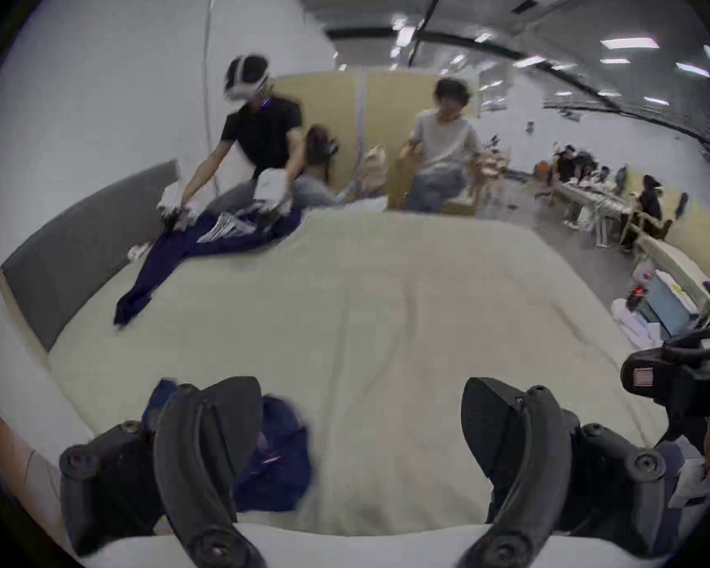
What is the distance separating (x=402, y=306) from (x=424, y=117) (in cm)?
144.8

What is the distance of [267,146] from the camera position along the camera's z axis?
1096 mm

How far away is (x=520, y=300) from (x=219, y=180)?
1.96 meters

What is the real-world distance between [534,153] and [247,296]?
876.3cm

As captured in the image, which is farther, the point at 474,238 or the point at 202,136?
the point at 202,136

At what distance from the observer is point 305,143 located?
5.534ft

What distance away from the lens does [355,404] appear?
365 millimetres

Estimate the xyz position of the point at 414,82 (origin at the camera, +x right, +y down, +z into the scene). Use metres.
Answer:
(0.477, -1.640, 1.392)

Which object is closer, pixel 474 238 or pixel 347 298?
pixel 347 298

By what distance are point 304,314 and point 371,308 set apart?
0.524ft

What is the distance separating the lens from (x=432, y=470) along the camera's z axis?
26.4cm

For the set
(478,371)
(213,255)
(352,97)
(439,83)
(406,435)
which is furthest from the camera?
(352,97)

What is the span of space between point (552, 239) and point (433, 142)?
189.8 centimetres

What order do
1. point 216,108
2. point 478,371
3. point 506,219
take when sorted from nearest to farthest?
point 478,371 < point 216,108 < point 506,219

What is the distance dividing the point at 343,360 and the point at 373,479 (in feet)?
0.74

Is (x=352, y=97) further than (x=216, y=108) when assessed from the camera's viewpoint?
Yes

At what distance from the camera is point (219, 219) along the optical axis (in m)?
1.04

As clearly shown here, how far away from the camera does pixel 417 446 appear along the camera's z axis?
0.981 feet

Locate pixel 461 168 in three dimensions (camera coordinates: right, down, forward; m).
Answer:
(0.725, -0.786, 1.364)

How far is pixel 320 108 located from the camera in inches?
62.24

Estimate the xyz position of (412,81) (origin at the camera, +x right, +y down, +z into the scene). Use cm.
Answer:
(46.0, -164.2, 139.2)

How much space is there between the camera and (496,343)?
0.45 metres

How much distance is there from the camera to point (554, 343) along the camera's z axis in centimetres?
41.8
